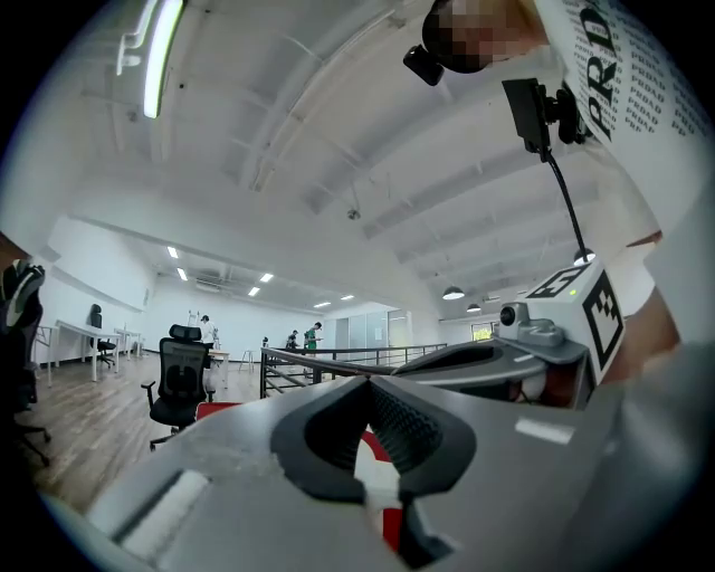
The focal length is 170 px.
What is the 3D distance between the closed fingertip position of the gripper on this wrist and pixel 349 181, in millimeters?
2858

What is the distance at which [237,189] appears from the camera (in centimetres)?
196.3

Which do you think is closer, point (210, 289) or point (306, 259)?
point (306, 259)

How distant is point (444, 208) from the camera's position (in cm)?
294.6

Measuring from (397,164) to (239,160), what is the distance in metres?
2.275

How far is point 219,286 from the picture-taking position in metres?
4.591

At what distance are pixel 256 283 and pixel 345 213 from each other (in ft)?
12.994

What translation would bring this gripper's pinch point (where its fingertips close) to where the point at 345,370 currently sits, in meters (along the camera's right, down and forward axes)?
(-0.084, 0.371, 0.735)

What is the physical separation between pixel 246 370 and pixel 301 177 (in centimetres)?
530.8

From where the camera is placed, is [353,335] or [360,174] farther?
[353,335]

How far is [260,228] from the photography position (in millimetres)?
2201

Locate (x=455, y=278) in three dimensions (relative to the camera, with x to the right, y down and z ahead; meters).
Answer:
(3.089, -0.389, 5.039)

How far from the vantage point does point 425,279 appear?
5504 mm

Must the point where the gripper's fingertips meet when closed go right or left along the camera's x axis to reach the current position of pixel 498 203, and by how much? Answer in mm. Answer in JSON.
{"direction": "right", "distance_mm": 2760}

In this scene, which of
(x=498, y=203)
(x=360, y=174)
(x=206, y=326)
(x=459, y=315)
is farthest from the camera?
(x=459, y=315)

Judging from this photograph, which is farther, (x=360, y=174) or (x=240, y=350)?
(x=240, y=350)

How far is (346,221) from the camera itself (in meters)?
3.397

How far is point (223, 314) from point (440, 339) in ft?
23.569

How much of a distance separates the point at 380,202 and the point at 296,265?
190.4 cm

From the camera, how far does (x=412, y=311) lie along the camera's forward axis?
487.1 centimetres

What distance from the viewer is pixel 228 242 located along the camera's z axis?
73.11 inches

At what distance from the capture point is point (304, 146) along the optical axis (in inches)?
69.74

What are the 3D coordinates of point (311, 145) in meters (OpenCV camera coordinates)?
(-0.643, -1.913, 1.769)

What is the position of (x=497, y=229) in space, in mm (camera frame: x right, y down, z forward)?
(3020, -1345, 2973)

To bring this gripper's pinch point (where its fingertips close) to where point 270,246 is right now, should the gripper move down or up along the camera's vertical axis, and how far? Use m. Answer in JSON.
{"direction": "up", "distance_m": 0.714}

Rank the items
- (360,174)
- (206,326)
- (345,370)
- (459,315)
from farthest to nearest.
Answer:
1. (459,315)
2. (206,326)
3. (360,174)
4. (345,370)

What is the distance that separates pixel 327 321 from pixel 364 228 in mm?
3294
